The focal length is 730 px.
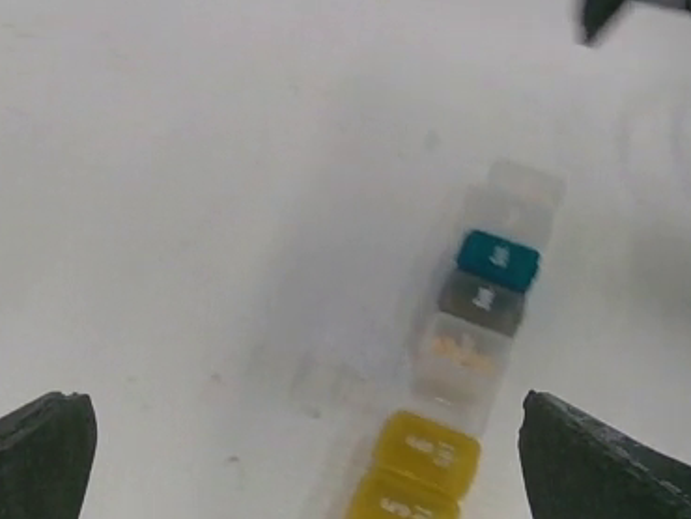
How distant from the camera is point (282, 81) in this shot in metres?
0.476

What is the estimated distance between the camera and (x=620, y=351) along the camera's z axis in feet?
1.226

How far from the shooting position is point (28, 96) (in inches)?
17.49

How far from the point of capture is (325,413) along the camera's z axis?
13.16 inches

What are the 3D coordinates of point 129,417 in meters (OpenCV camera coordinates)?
(-0.098, 0.071, 0.322)

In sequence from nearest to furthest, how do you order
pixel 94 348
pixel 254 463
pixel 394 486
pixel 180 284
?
pixel 394 486 → pixel 254 463 → pixel 94 348 → pixel 180 284

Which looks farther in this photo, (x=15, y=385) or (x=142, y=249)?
(x=142, y=249)

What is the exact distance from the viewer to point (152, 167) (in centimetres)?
41.9

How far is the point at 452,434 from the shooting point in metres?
0.308

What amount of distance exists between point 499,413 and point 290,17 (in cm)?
31.4

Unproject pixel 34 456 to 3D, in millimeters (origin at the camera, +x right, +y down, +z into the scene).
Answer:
(-51, 32, 115)

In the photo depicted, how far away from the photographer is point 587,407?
351 millimetres

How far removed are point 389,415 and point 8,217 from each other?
0.228m

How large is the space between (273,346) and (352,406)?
0.160ft

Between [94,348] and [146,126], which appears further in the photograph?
[146,126]

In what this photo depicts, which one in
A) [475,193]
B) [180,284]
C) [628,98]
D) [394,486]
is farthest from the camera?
[628,98]

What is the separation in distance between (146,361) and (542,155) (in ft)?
0.874

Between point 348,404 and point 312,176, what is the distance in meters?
0.146

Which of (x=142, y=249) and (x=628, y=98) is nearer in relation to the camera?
(x=142, y=249)

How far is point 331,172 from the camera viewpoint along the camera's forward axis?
1.409ft

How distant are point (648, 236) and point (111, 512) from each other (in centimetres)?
32.2

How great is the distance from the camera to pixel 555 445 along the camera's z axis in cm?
12.5

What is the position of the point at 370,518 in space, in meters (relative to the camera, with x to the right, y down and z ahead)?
(0.010, 0.102, 0.283)
